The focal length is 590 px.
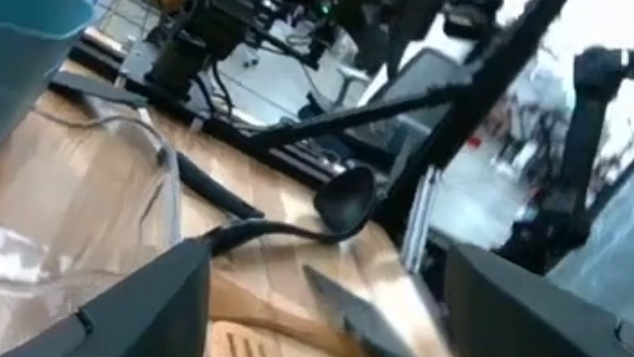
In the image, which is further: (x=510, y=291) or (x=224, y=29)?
(x=224, y=29)

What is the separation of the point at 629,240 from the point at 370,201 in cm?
212.6

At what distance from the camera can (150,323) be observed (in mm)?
70

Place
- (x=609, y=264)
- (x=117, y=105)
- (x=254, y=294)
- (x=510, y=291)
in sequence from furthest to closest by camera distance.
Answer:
(x=609, y=264), (x=117, y=105), (x=254, y=294), (x=510, y=291)

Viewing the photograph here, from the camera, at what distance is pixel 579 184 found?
0.97 m

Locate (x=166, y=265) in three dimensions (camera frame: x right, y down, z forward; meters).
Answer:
(-0.023, 0.014, 0.089)

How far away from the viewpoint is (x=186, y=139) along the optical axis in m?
0.72

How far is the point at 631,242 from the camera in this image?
8.097 ft

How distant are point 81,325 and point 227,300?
0.36 meters

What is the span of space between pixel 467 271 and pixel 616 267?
8.742ft

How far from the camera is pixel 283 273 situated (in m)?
0.53

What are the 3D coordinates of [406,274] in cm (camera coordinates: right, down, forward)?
(10.8, 11.8, 72.7)

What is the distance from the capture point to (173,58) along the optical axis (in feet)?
2.36

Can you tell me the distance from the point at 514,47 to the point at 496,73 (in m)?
0.04

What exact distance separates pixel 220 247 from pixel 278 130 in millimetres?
371

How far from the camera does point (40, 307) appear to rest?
1.010ft

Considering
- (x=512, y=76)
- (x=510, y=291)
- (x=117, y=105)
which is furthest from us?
(x=512, y=76)

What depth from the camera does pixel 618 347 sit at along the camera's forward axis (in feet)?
0.23

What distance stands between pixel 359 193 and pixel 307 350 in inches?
14.23

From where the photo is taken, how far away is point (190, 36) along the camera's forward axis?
71.1 centimetres

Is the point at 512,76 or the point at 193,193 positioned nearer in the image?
the point at 193,193

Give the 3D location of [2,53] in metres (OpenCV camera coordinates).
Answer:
(-0.192, -0.076, 0.340)

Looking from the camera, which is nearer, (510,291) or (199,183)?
(510,291)
